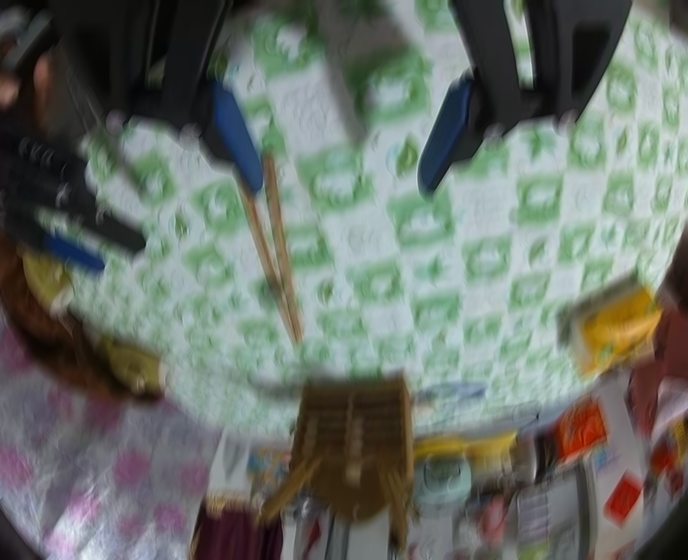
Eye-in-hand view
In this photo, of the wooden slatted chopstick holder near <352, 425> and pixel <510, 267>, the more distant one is the wooden slatted chopstick holder near <352, 425>.
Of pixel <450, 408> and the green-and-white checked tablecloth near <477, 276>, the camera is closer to the green-and-white checked tablecloth near <477, 276>.
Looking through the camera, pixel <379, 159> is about 15.9cm away.
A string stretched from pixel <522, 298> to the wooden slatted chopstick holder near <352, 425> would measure 23.9cm.
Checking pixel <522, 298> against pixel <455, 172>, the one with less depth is pixel <455, 172>.
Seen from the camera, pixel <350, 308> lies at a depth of 25.5cm.
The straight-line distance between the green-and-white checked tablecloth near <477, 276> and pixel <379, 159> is 12.8cm.
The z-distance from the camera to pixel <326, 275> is 22.8cm.
